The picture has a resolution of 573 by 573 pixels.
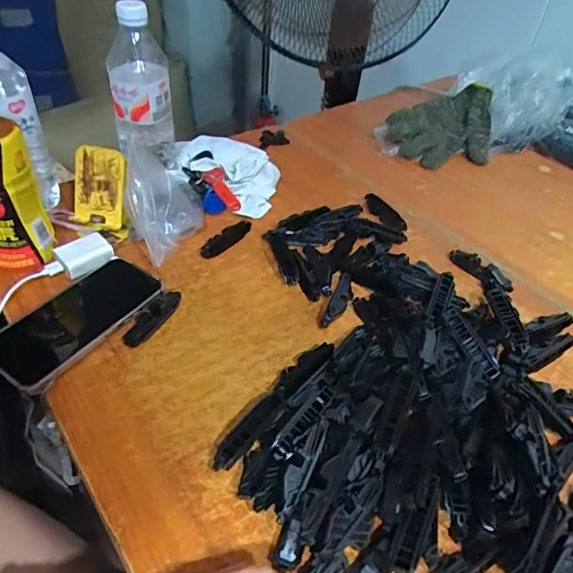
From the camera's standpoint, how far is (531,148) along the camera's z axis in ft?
2.560

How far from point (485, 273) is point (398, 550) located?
342 millimetres

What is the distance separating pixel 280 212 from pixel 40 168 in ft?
0.997

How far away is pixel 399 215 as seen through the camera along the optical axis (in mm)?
629

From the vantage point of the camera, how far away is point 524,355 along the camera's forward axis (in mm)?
470

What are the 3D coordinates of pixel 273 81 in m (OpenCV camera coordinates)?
(-0.039, -0.627, 1.475)

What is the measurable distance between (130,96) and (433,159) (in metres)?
0.460

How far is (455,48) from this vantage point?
3.106ft

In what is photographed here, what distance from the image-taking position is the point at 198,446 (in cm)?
39.8

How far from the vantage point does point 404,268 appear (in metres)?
0.552

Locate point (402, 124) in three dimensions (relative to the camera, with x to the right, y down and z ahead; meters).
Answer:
(0.185, -0.259, 0.770)

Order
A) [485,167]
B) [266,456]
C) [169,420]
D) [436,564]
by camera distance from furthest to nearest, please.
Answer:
[485,167], [169,420], [266,456], [436,564]

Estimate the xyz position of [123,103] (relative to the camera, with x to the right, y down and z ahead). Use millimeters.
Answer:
(-190, -213, 562)

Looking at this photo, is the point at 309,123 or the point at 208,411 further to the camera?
the point at 309,123

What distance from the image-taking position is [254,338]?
0.485 meters

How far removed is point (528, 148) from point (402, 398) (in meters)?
0.582

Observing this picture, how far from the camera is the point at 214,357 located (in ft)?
1.539

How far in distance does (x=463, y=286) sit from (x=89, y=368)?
41.2 centimetres

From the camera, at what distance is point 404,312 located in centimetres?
47.5

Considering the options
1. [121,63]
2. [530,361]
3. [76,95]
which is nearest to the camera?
[530,361]

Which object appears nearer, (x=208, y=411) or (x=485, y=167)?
(x=208, y=411)

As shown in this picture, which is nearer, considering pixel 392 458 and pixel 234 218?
pixel 392 458

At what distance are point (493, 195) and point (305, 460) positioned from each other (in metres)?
0.525
